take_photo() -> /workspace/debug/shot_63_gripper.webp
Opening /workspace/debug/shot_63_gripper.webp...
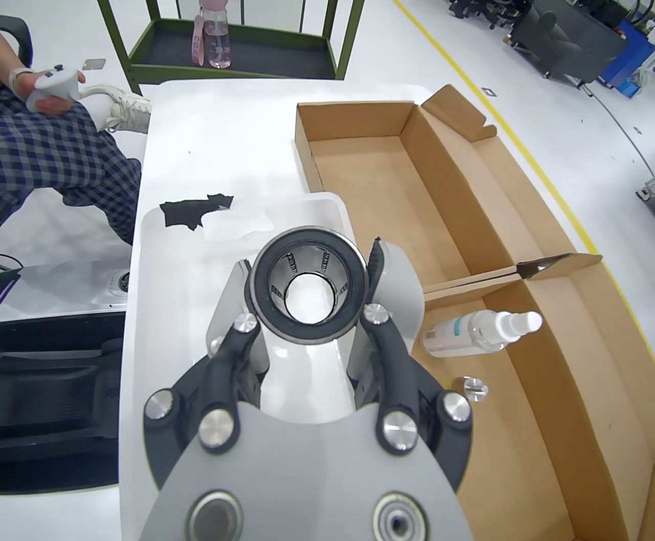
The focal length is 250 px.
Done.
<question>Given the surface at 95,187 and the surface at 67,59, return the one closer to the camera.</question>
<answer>the surface at 95,187</answer>
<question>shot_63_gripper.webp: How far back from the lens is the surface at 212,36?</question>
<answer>74 cm</answer>
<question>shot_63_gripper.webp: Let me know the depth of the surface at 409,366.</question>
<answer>7 cm</answer>
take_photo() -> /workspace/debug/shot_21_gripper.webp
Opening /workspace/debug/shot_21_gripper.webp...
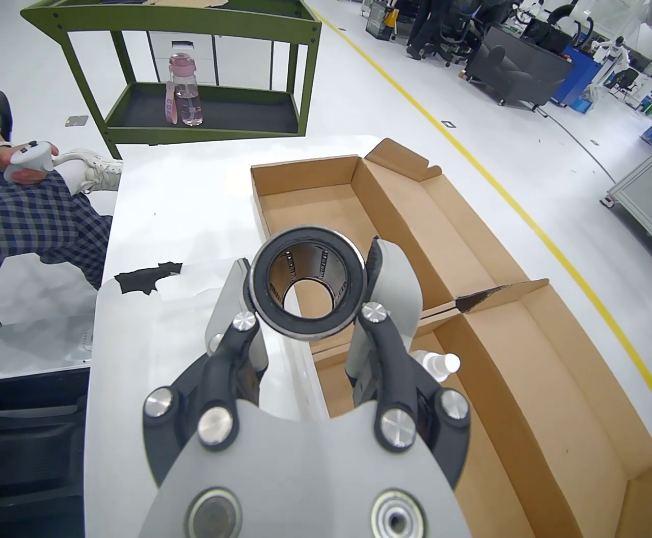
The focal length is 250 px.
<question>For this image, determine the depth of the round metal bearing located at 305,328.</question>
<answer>10 cm</answer>
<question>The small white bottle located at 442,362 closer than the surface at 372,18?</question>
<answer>yes</answer>
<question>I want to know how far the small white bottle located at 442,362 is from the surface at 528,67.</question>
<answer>401 cm</answer>
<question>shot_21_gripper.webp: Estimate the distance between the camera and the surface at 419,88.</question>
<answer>262 cm</answer>
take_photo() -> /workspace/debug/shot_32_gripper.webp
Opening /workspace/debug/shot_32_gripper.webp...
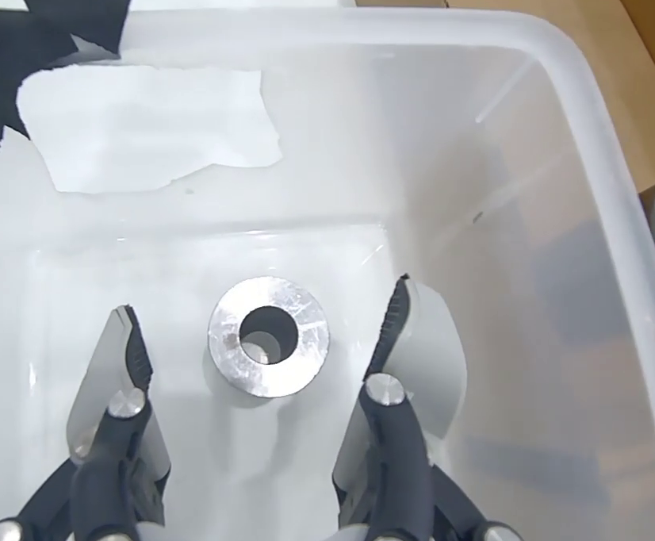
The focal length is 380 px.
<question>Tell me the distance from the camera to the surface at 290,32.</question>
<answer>9 cm</answer>
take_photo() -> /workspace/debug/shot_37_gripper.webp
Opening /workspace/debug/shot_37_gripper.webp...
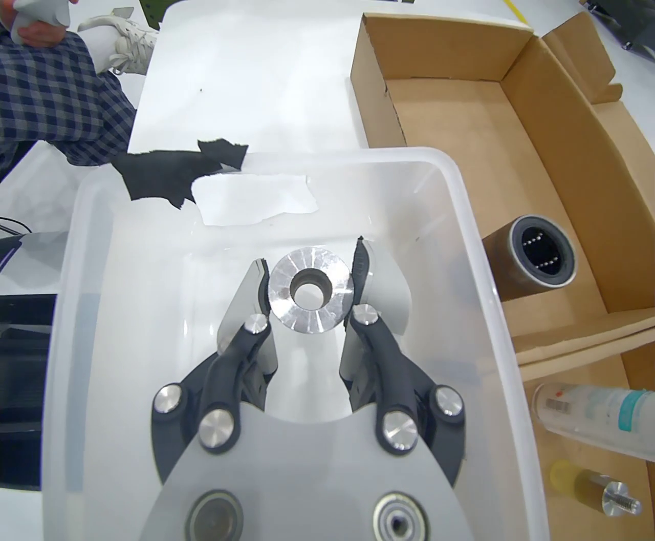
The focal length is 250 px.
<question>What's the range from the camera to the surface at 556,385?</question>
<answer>17 cm</answer>
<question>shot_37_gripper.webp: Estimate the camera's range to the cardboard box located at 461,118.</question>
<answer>27 cm</answer>
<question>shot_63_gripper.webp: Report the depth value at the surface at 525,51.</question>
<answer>264 cm</answer>
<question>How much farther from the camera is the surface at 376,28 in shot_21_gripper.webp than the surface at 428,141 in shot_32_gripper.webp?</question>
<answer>344 cm</answer>
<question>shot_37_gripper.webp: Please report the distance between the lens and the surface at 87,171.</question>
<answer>87 cm</answer>
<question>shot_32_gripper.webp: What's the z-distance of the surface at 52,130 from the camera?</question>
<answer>10 cm</answer>
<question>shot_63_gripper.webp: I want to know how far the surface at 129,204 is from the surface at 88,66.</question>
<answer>158 cm</answer>
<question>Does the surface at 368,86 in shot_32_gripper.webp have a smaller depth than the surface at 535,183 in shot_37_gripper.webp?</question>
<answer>yes</answer>
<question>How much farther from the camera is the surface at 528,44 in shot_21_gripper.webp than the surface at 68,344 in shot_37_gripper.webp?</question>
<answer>228 cm</answer>
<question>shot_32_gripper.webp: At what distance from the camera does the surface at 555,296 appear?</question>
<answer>11 cm</answer>
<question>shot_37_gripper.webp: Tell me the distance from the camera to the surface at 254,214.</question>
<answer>17 cm</answer>
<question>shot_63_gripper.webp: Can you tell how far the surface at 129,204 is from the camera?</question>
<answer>54 cm</answer>
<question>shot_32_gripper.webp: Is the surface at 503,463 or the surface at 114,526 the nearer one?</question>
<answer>the surface at 114,526</answer>
